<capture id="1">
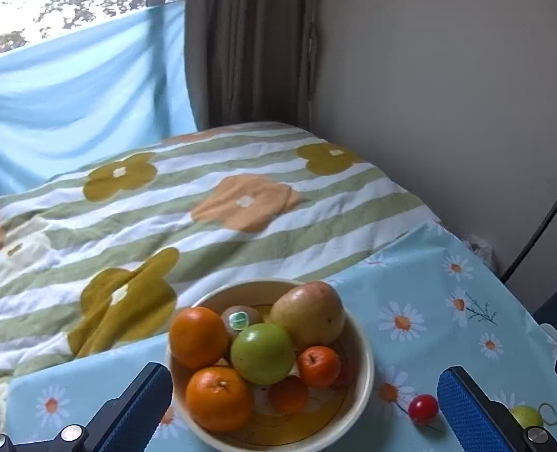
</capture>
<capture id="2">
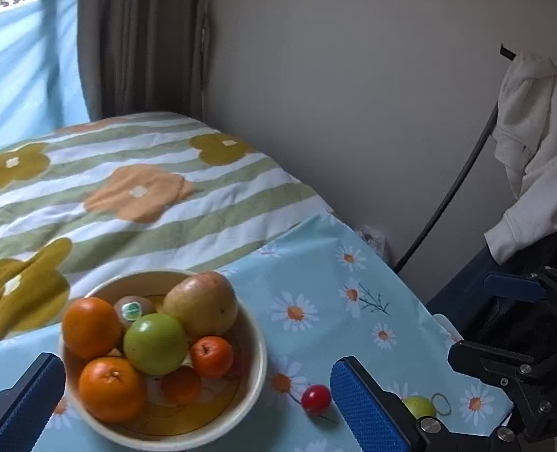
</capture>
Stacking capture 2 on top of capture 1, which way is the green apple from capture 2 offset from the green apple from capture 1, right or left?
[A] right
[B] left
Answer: B
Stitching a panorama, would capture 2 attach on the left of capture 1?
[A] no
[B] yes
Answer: A
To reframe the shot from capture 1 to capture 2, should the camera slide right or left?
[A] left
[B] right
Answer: B
